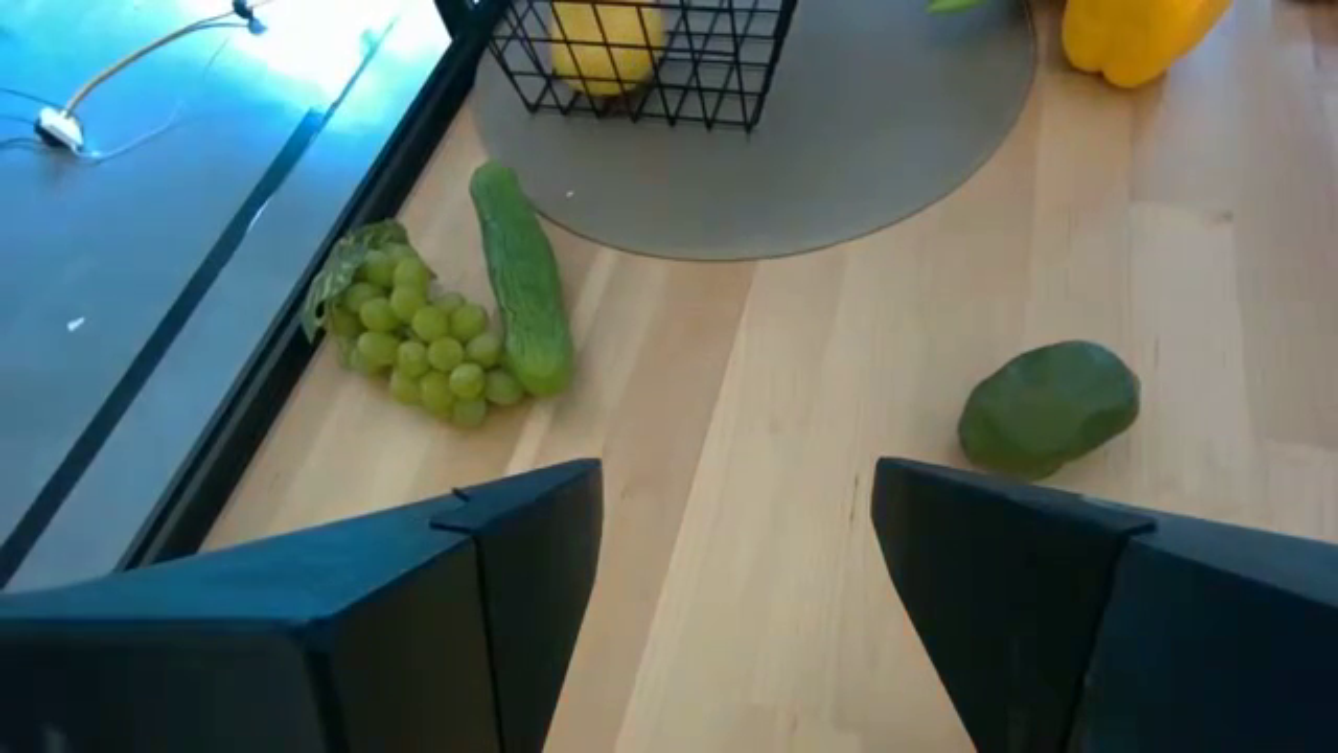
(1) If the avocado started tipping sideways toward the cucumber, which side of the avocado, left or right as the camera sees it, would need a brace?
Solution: left
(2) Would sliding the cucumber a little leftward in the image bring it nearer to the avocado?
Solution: no
